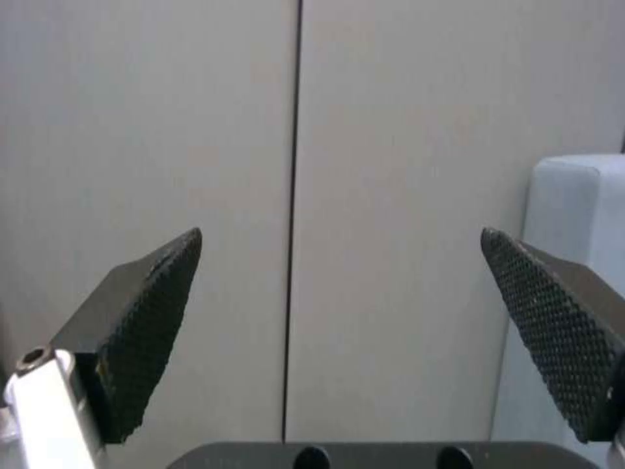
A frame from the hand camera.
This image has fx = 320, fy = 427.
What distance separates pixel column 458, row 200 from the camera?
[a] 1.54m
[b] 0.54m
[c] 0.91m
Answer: [b] 0.54m
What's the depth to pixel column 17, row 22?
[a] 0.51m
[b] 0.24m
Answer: [a] 0.51m
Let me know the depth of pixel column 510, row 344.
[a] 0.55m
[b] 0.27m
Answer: [a] 0.55m
